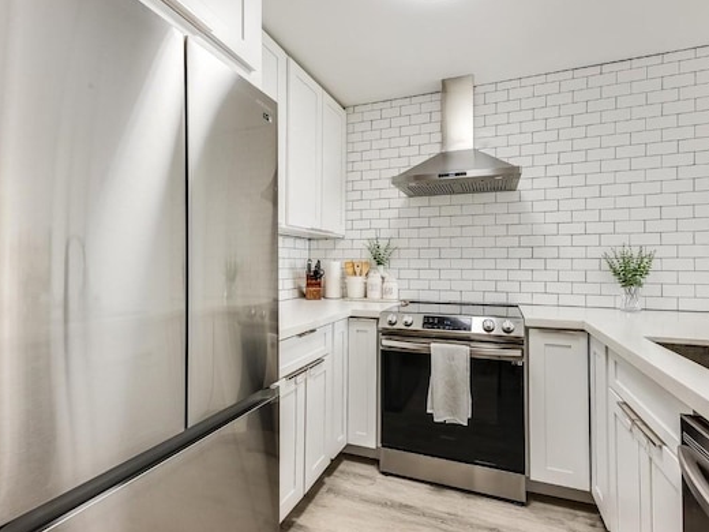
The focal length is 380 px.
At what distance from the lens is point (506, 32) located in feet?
6.69

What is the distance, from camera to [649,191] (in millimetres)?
2266

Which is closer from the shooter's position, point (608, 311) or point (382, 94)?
point (608, 311)

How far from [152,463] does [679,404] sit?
128cm

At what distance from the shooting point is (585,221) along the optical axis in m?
2.39

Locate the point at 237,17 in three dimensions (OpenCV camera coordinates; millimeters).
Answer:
(-387, -825, 1260)

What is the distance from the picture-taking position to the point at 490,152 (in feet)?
8.56

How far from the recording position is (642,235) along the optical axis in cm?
228

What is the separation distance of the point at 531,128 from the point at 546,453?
1.97m

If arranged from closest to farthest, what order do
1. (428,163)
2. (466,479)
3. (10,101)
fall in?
(10,101)
(466,479)
(428,163)

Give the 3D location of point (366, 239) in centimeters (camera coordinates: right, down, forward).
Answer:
(9, -21, 294)

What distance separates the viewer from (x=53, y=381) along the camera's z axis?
64 centimetres

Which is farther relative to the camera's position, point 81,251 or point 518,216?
point 518,216

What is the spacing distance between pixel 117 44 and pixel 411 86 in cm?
227

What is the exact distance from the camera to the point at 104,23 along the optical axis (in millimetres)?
730

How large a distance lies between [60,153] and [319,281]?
2.22 metres

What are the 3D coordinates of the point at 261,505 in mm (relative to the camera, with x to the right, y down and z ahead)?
(-284, 726, 1156)

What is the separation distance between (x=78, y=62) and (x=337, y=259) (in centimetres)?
238

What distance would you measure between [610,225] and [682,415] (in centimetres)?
175

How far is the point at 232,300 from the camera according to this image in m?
1.04

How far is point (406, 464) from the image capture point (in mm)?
2128

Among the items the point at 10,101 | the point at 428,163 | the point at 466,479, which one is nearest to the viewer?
the point at 10,101
